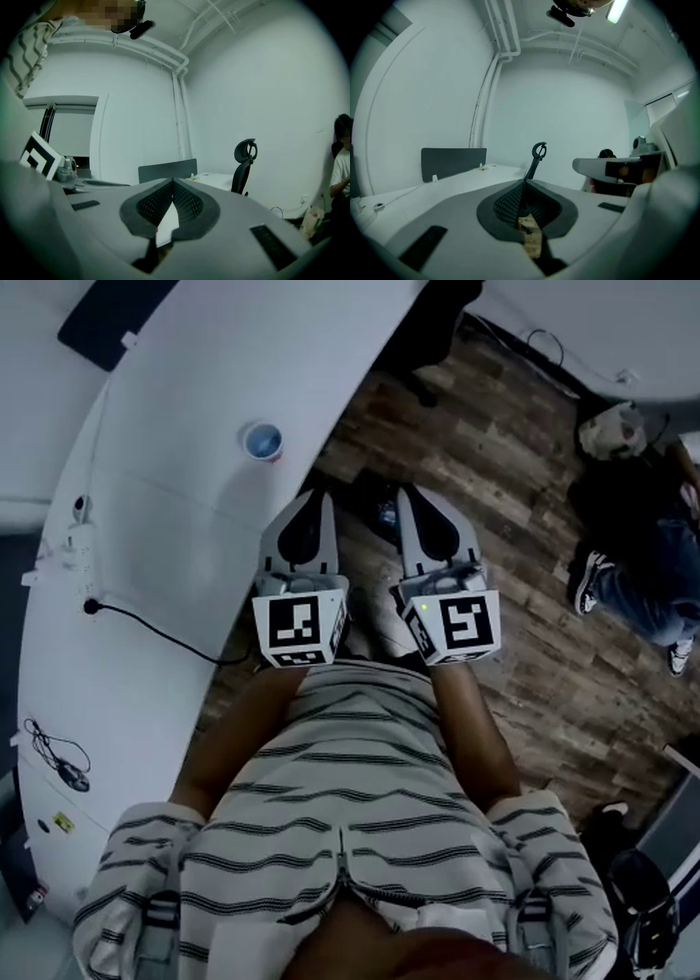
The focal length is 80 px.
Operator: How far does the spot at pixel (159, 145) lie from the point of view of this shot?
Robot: 103.8 centimeters
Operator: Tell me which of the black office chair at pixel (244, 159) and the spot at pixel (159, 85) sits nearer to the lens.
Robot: the black office chair at pixel (244, 159)
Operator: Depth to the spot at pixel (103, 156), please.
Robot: 65.9 centimeters
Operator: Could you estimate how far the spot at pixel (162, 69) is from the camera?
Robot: 138.1 centimeters
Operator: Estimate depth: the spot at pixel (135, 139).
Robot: 88.1 centimeters
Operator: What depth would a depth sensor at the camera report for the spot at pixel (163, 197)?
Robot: 7.9 centimeters
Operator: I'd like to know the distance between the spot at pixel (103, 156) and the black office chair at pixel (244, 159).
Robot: 119.0 centimeters
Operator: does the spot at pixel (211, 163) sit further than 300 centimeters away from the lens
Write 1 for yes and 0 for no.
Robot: 0
